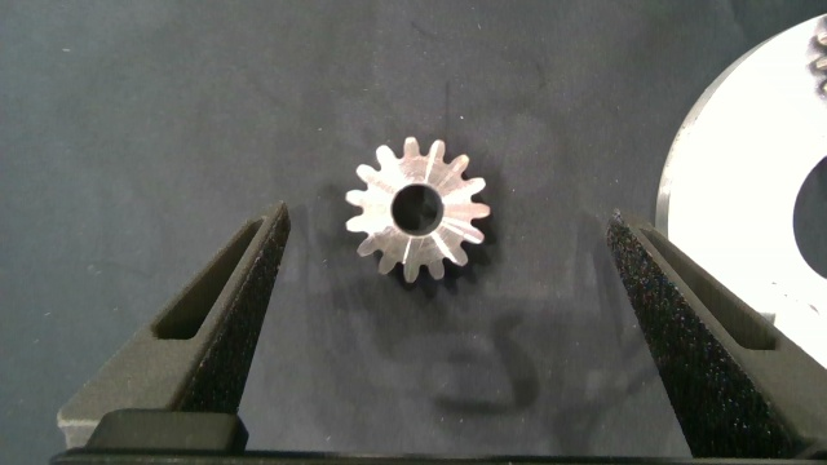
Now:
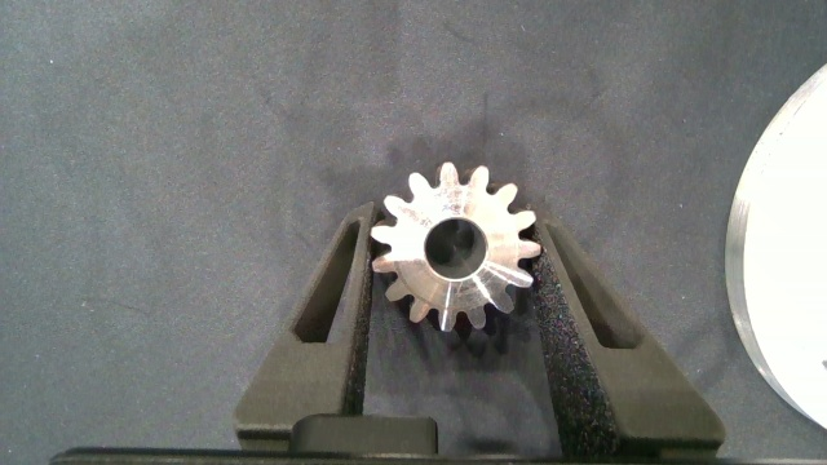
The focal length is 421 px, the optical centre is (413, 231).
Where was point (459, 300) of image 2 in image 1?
[421, 254]
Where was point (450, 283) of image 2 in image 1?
[413, 239]
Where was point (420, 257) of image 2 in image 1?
[387, 217]
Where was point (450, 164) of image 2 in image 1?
[412, 138]
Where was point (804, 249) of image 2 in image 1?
[718, 218]
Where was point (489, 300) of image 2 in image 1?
[446, 254]
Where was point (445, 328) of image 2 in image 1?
[409, 279]
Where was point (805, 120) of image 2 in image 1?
[716, 108]
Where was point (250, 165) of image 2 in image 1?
[241, 144]
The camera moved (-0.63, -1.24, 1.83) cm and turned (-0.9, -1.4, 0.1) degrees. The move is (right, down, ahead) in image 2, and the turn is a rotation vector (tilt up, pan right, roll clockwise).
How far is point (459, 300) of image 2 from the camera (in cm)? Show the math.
Match in image 1: (421, 254)
Lens distortion: small
Without the rotation = (421, 254) rotated by (0.9, 1.4, -0.1) degrees = (431, 247)
Shift in y = 247 - 300 = -53 px
Pixels from centre = 247 - 231 = 16 px
Depth = (focal length * move down - pixels from centre * move ahead) / shift = (421 * (-1.24) - 16 * 1.83) / (-53) = (-522.04 - 29.28) / (-53) = -551.32 / (-53) = 10.4 cm
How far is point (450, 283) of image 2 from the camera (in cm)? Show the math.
Match in image 1: (413, 239)
Lens distortion: small
Without the rotation = (413, 239) rotated by (0.9, 1.4, -0.1) degrees = (423, 232)
Shift in y = 232 - 283 = -51 px
Pixels from centre = 232 - 231 = 1 px
Depth = (focal length * move down - pixels from centre * move ahead) / shift = (421 * (-1.24) - 1 * 1.83) / (-51) = (-522.04 - 1.83) / (-51) = -523.87 / (-51) = 10.3 cm
